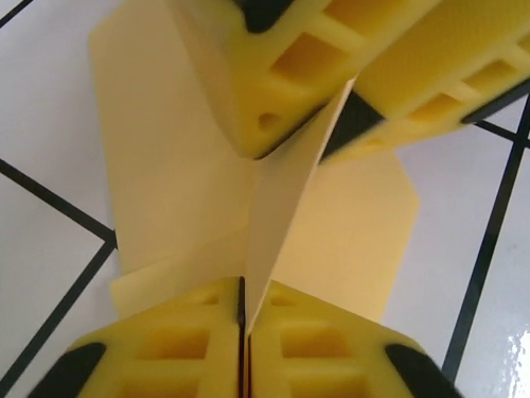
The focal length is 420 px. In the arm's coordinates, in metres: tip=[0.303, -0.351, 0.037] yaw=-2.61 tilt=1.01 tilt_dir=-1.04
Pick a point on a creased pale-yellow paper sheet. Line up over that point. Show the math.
Creased pale-yellow paper sheet: pixel (176, 159)
Where the gripper would land: (245, 319)
Error right in the picture ≈ -0.023 m
Error up in the picture ≈ 0.050 m
Picture right, in the arm's axes = (cos(yaw), sin(yaw)) = (cos(-2.61), sin(-2.61)) = (-0.862, -0.507)
Picture up, in the arm's axes = (-sin(yaw), cos(yaw)) = (0.507, -0.862)
Move = error right × picture right + error up × picture up = -0.023 × (-0.862, -0.507) + 0.050 × (0.507, -0.862) = (0.045, -0.031) m
New position = tip + move = (0.303, -0.351) + (0.045, -0.031) = (0.348, -0.382) m
Distance to move = √(0.045² + (-0.031)²) = 0.055 m
Lined up before moving (within 0.02 m)? 0.055 ≥ 0.02, so no
